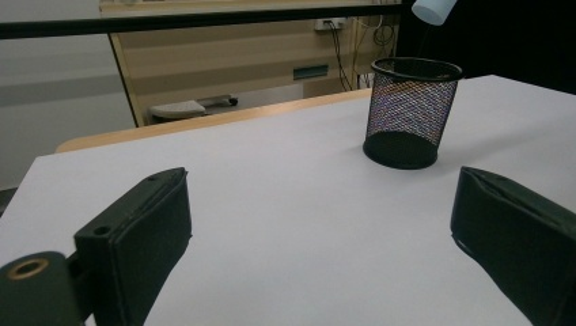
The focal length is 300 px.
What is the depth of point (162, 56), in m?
1.249
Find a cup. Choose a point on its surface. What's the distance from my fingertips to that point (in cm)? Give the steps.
Where the fingertips would meet: at (313, 182), depth ≈ 11.4 cm
Cup: at (409, 113), depth ≈ 28.6 cm
Forward = object depth - fingertip depth = 28.6 - 11.4 = 17.2 cm
Right of the fingertips ≈ 10.8 cm
Down from the fingertips ≈ -5.6 cm
Straight-line distance = sqrt(forward^2 + right^2 + down^2) = sqrt(17.2^2 + 10.8^2 + (-5.6)^2) = 21.1 cm
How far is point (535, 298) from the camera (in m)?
0.066
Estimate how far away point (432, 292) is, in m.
0.186
